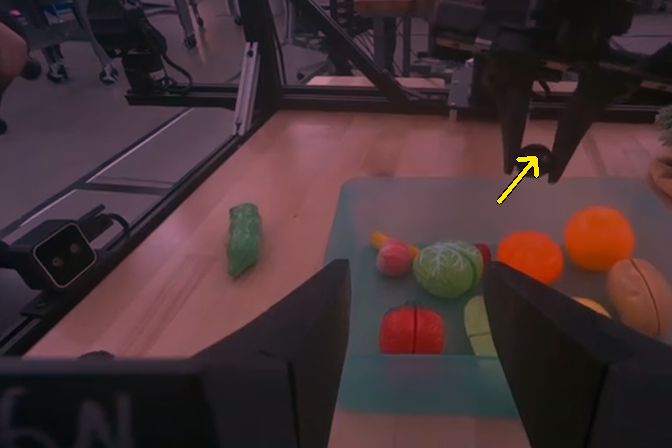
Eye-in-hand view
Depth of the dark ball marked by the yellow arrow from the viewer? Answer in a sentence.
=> Along the camera's viewing axis, the dark ball marked by the yellow arrow is 27.3 cm out.
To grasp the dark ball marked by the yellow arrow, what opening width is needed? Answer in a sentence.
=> A gripper closing on the dark ball marked by the yellow arrow needs an opening of about 2.3 cm.
